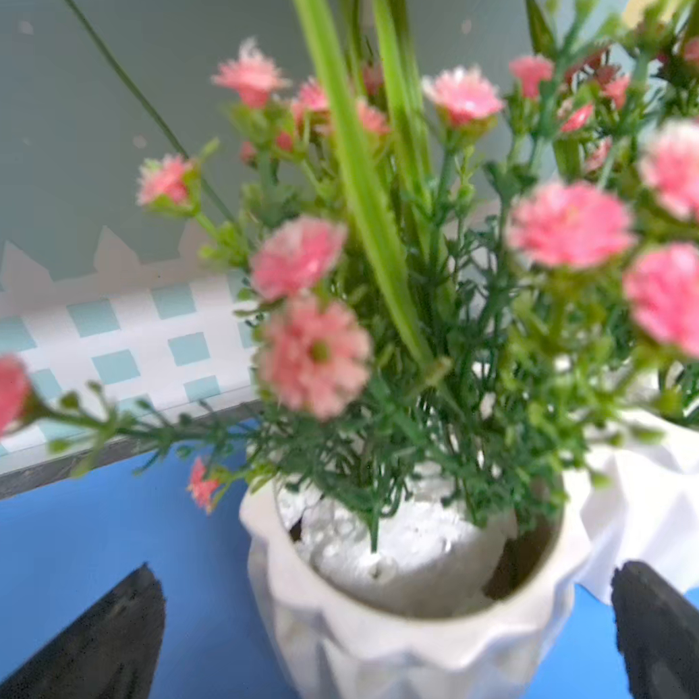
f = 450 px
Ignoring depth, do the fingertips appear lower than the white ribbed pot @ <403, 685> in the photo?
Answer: No.
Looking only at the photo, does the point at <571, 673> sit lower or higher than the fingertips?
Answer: The point at <571, 673> is lower in the photo.
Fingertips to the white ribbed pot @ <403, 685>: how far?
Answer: Measured from the fingertips, the white ribbed pot @ <403, 685> is 0.015m away.
